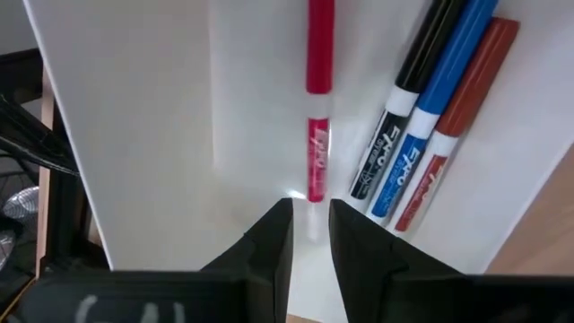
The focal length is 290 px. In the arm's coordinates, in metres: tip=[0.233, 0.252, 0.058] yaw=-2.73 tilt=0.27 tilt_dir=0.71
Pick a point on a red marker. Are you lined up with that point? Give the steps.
Red marker: pixel (317, 99)
Going straight down, the gripper lands at: (332, 163)
Gap right in the picture ≈ -0.008 m
Gap up in the picture ≈ 0.034 m
Picture right, in the arm's axes = (cos(yaw), sin(yaw)) = (cos(-2.73), sin(-2.73)) = (-0.916, -0.400)
Picture up, in the arm's axes = (-sin(yaw), cos(yaw)) = (0.400, -0.916)
Move = gap right * picture right + gap up * picture up = -0.008 * (-0.916, -0.400) + 0.034 * (0.400, -0.916) = (0.021, -0.028) m
Target = tip + move = (0.233, 0.252) + (0.021, -0.028) = (0.254, 0.224) m
Length of the move = sqrt(0.021^2 + (-0.028)^2) = 0.035 m
Lined up (within 0.02 m)? 0.035 >= 0.02, so no
